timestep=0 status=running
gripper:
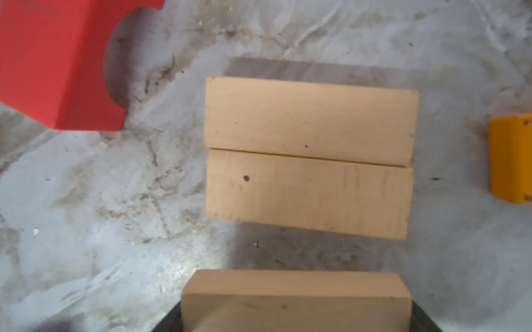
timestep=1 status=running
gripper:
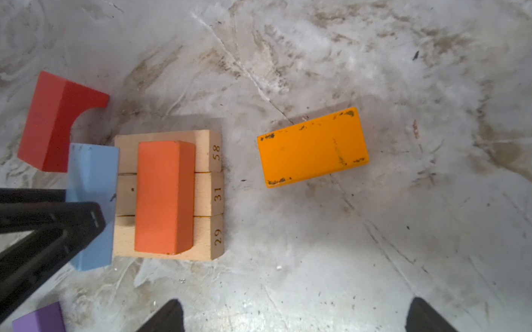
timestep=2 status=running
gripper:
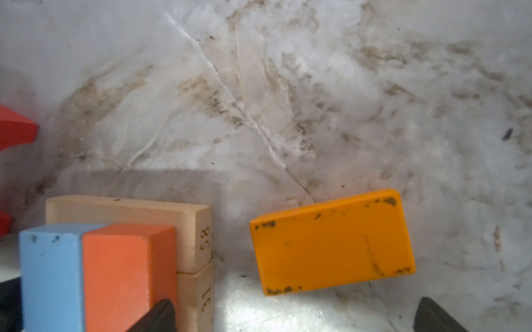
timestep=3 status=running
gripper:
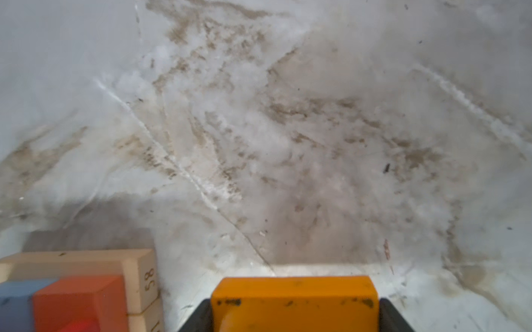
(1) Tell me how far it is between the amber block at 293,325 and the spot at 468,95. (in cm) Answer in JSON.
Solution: {"answer_cm": 12.2}
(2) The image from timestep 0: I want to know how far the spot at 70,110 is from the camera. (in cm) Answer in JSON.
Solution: {"answer_cm": 9.3}
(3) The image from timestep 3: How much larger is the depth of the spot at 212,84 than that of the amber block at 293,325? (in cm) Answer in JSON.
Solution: {"answer_cm": 4.7}
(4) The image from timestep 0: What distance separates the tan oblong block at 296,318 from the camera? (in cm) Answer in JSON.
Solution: {"answer_cm": 8.2}
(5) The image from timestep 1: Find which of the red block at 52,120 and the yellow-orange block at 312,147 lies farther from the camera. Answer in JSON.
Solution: {"answer": "red block"}
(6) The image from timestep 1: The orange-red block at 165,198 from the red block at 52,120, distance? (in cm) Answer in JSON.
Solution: {"answer_cm": 10.3}
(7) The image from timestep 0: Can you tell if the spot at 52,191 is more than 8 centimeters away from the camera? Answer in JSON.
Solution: {"answer": true}
